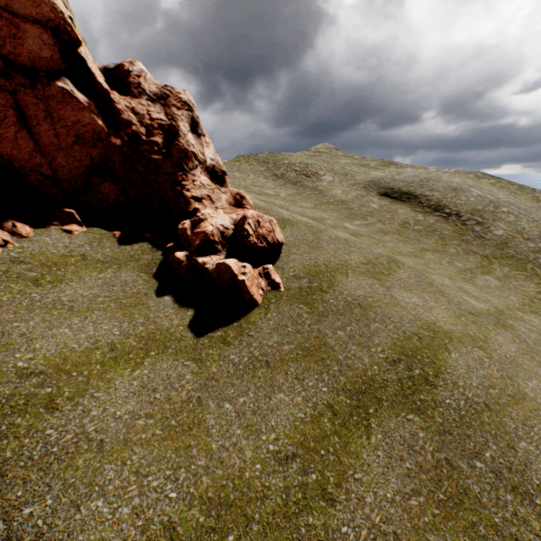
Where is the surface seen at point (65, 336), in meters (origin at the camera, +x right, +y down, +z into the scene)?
(-3.96, 1.28, 5.23)

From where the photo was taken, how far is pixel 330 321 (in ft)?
21.7

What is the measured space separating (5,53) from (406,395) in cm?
1174

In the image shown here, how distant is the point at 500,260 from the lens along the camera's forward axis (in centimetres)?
1772

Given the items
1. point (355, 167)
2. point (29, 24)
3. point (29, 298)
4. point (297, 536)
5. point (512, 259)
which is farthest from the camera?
point (355, 167)

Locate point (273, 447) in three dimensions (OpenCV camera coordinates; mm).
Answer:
(49, 2921, 4461)

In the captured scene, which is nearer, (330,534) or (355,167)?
(330,534)

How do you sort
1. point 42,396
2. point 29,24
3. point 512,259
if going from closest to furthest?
point 42,396 < point 29,24 < point 512,259

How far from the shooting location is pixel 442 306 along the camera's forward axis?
8.51 meters

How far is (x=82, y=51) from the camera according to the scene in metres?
7.83

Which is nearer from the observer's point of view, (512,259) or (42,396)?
(42,396)

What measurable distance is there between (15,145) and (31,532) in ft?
27.6

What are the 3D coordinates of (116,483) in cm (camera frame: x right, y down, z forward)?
(-211, 291, 370)

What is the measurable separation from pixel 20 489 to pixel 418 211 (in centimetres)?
2706

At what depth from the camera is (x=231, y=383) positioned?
521 cm

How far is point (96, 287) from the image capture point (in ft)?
21.3

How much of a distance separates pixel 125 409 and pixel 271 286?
4.15 metres

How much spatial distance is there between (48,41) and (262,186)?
2105 cm

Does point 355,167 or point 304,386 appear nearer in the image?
point 304,386

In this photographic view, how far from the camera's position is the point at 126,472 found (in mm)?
3814

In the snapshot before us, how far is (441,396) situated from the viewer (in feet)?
17.5

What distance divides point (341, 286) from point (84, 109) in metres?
8.89

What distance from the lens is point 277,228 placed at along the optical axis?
838 centimetres
